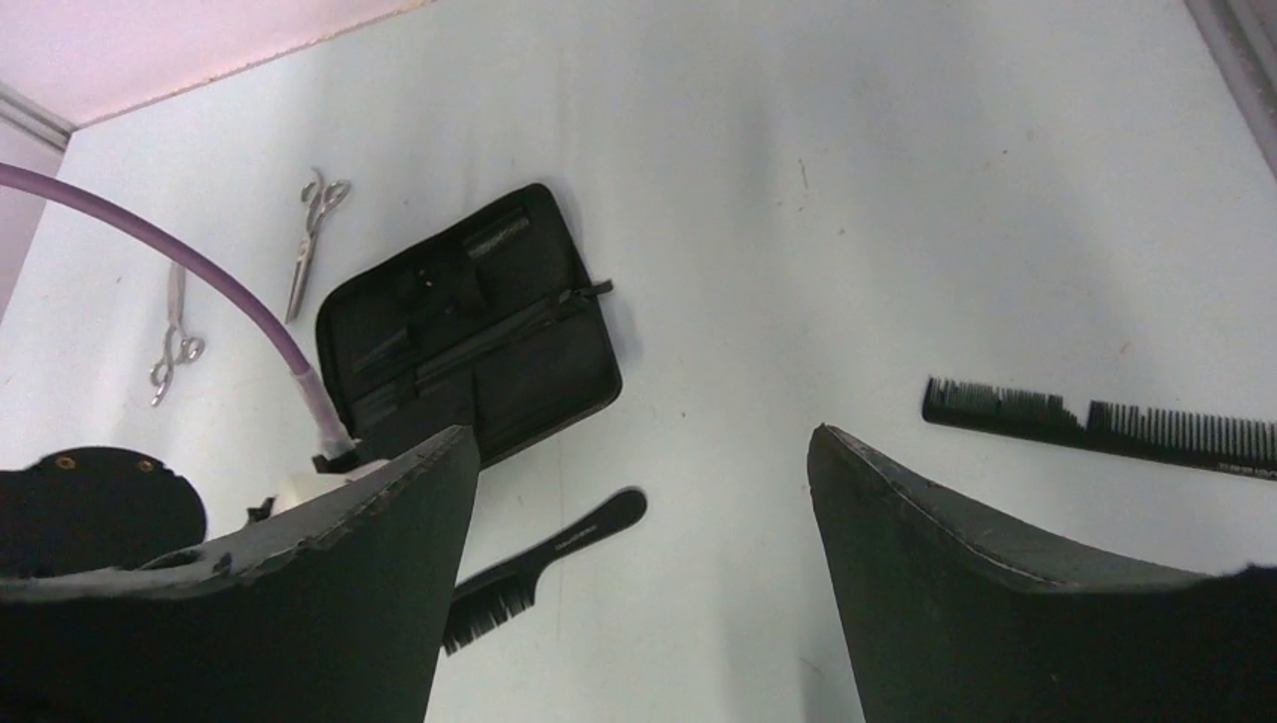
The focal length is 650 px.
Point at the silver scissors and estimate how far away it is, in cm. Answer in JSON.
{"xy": [321, 196], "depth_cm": 59.9}
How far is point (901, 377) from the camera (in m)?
0.38
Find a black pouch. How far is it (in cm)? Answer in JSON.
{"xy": [463, 339], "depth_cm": 47.9}
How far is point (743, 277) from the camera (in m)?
0.43
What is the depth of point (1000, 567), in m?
0.07
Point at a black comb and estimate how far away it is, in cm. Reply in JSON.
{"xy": [1212, 443], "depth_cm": 31.9}
